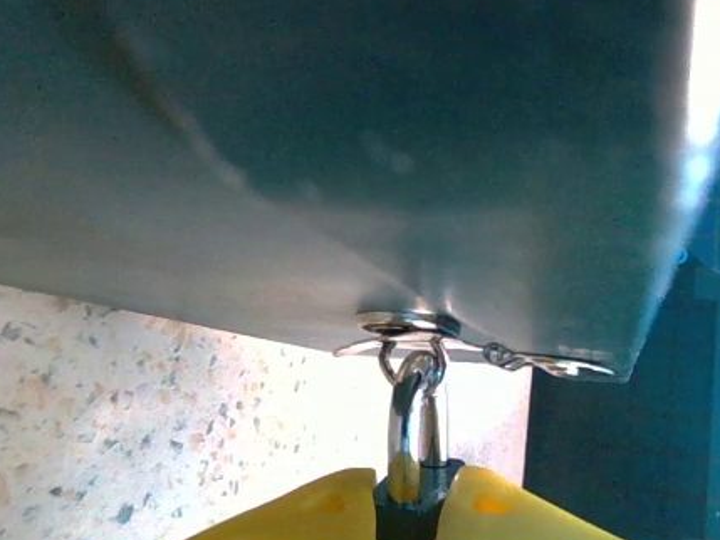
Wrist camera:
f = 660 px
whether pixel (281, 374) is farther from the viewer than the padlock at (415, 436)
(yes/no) Yes.
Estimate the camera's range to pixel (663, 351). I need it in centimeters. 64 cm.
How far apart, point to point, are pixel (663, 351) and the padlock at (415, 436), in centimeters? 63 cm.
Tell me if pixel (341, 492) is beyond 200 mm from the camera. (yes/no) No.
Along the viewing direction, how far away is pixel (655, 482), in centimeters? 62 cm.
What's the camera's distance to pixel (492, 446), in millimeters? 453 mm.
